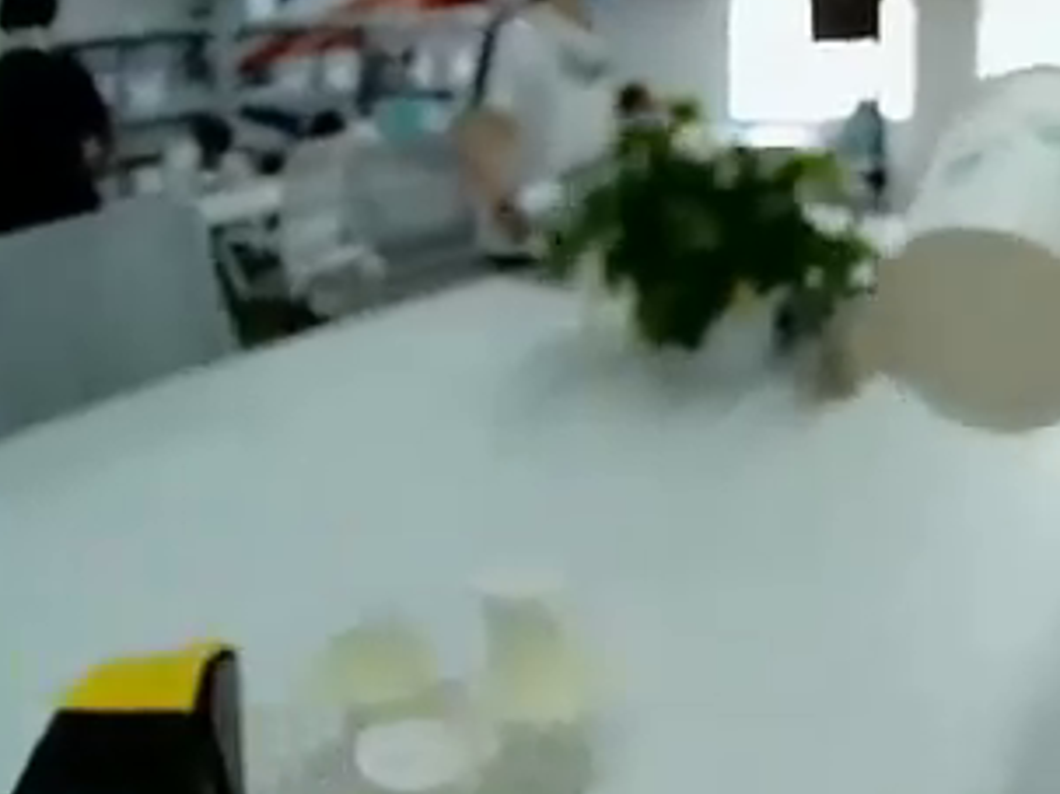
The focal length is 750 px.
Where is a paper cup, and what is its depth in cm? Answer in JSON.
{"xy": [1002, 299], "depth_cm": 13.3}
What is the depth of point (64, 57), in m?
1.639
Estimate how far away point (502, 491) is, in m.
0.680
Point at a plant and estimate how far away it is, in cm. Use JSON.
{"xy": [690, 225], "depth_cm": 79.4}
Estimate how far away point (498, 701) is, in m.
0.327
